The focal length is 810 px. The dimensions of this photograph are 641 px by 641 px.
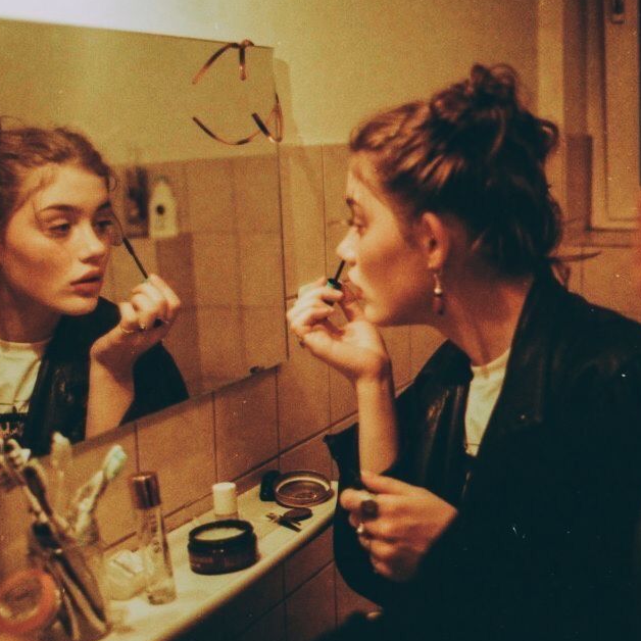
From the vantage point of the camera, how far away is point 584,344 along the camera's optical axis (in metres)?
1.05

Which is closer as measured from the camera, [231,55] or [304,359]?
[231,55]

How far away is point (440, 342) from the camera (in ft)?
5.91

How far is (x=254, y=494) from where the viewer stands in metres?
1.28

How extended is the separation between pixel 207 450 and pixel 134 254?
32cm

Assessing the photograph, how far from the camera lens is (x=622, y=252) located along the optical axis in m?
1.99

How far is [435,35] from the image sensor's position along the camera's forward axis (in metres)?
1.64

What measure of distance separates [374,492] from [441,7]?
105 cm

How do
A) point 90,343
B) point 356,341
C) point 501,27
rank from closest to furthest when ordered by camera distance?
1. point 90,343
2. point 356,341
3. point 501,27

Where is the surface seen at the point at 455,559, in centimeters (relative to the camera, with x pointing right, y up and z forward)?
(17, -30, 103)

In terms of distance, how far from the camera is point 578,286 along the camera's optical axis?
2040 mm

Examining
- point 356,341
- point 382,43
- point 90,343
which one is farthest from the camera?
point 382,43

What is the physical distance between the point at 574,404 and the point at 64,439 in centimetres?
62

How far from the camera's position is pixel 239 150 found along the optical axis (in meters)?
1.24

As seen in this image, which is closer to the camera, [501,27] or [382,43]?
[382,43]

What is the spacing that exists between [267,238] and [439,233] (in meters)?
0.33

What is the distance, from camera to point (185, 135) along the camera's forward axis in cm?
114

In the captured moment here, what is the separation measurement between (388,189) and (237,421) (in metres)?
0.44

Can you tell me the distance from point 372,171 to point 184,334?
352mm

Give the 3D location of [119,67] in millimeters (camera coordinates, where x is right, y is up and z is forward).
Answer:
(-252, 318, 1016)

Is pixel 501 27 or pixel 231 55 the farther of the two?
pixel 501 27

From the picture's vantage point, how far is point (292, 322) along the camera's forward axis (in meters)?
1.24

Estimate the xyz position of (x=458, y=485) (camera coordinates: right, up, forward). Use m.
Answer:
(0.20, -0.24, 1.16)
